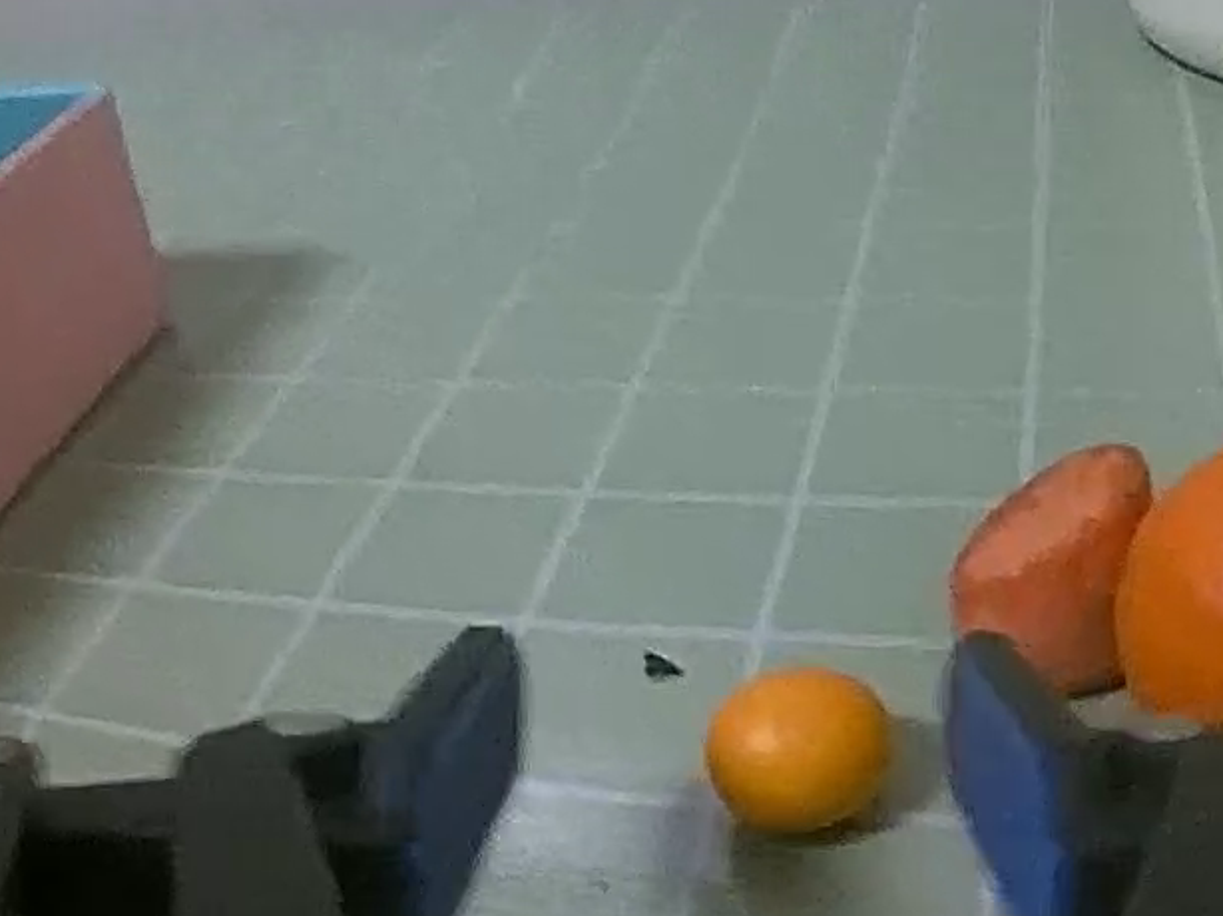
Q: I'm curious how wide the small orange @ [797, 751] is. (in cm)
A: 2.4 centimetres
